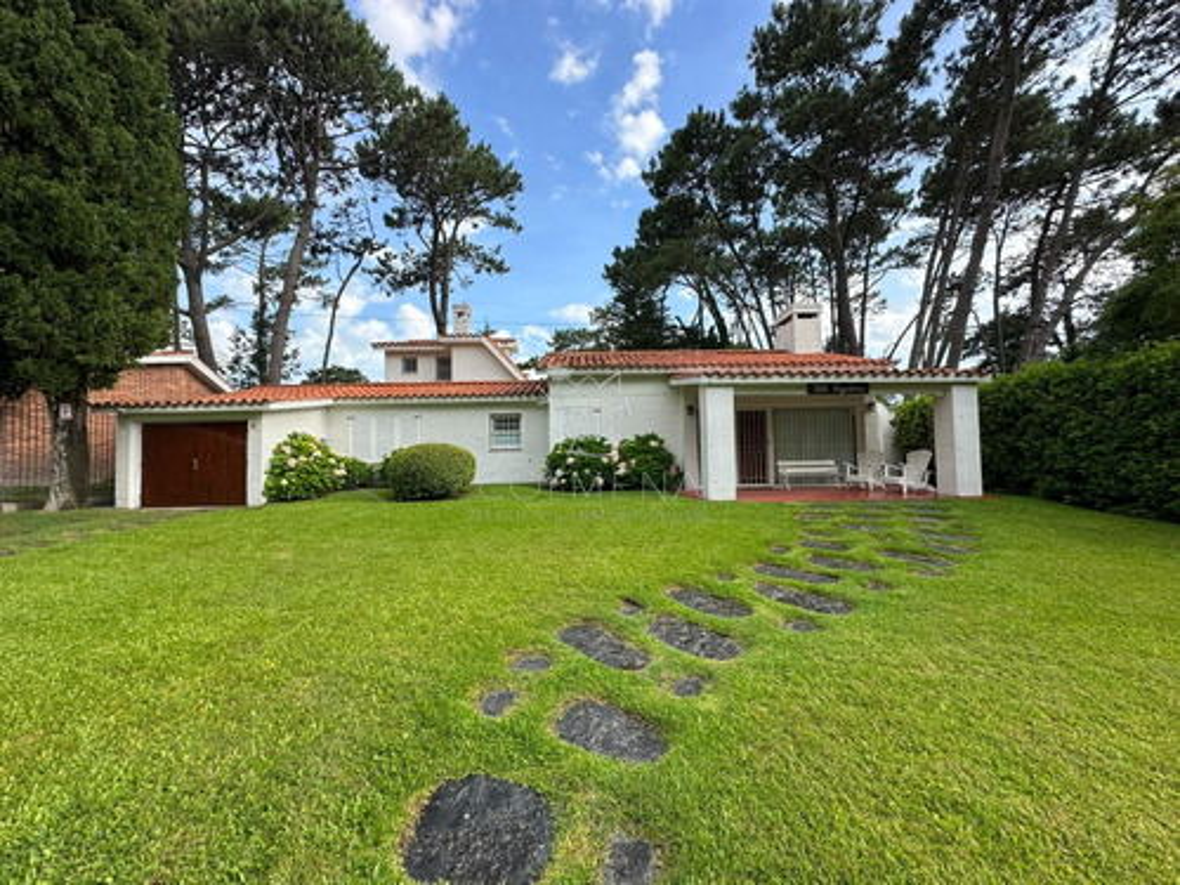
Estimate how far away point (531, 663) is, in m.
3.338
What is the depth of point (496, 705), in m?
2.867
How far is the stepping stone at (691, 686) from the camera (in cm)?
307.1
